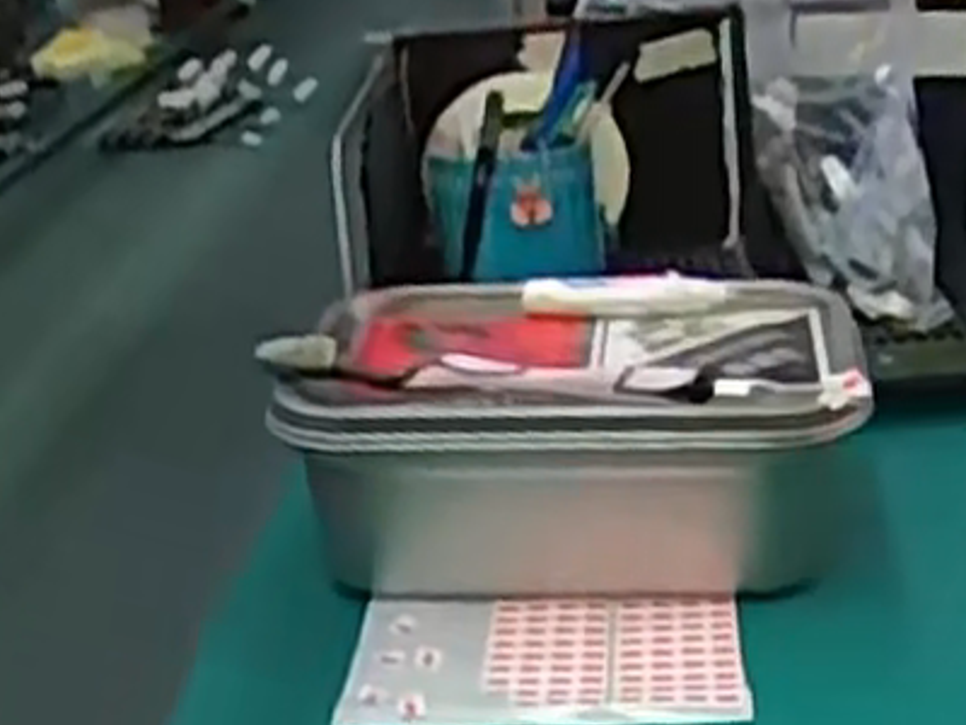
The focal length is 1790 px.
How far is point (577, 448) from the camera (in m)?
0.717
